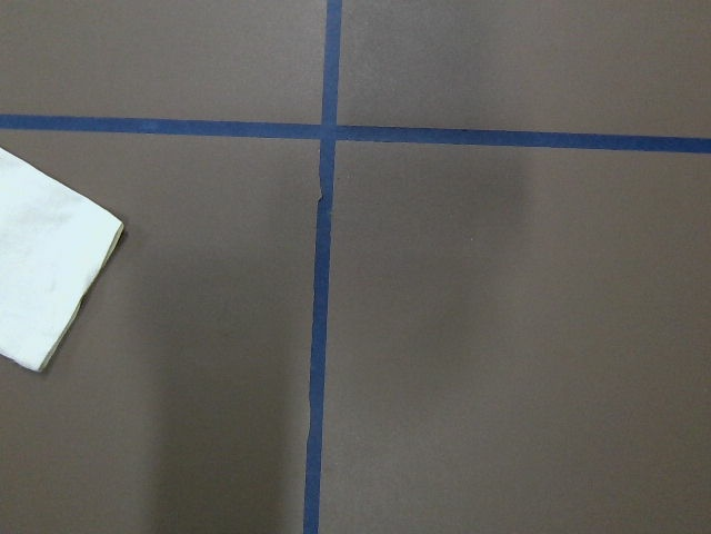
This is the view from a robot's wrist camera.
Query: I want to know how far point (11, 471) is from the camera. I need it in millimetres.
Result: 345 mm.
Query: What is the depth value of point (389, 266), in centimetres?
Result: 34.2 cm.
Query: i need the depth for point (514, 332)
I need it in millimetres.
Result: 341 mm.
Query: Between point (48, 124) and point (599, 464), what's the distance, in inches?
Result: 17.1 in.
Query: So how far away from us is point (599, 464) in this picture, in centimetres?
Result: 33.9 cm.
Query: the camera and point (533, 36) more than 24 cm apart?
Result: Yes.
